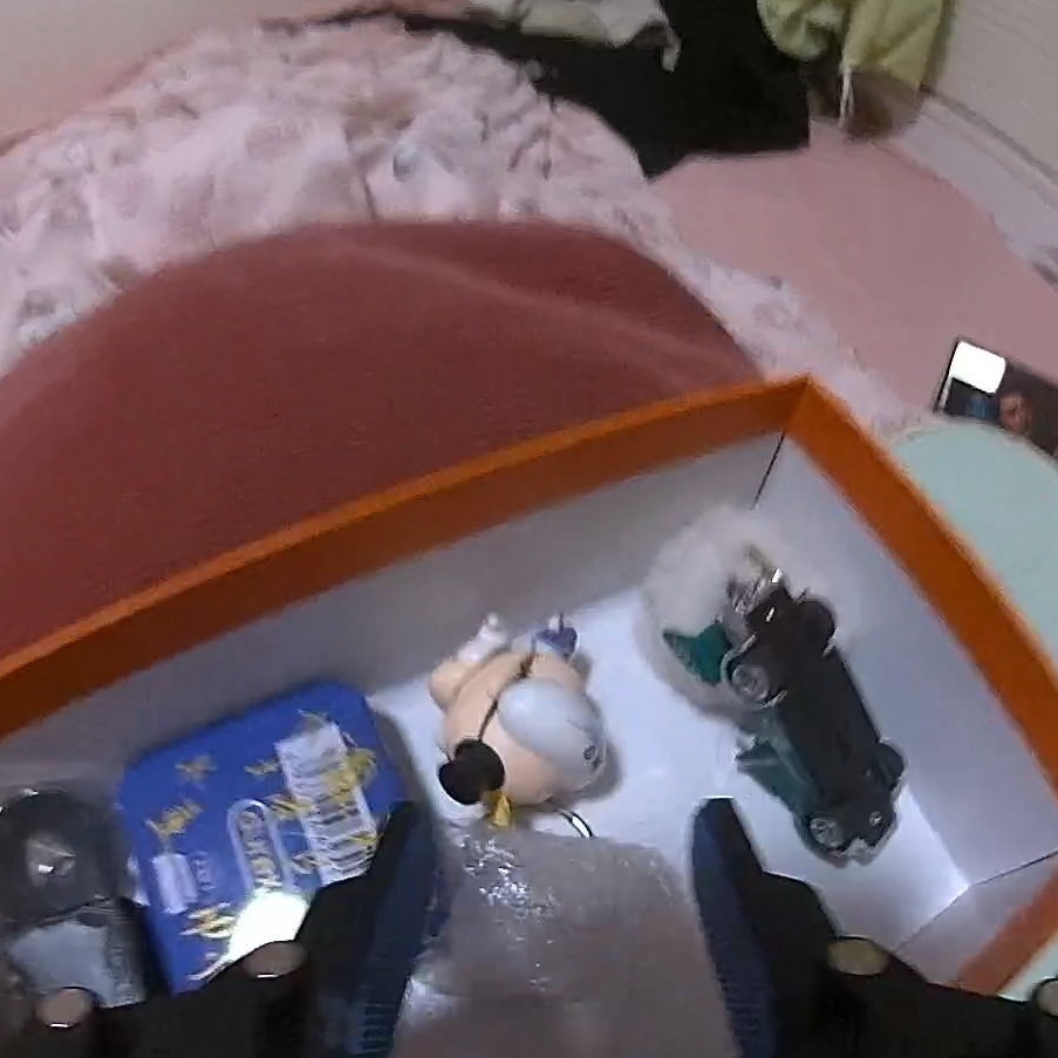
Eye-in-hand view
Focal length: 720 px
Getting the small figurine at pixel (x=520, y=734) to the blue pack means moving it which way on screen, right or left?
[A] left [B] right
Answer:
A
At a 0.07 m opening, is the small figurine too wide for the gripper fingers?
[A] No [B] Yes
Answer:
A
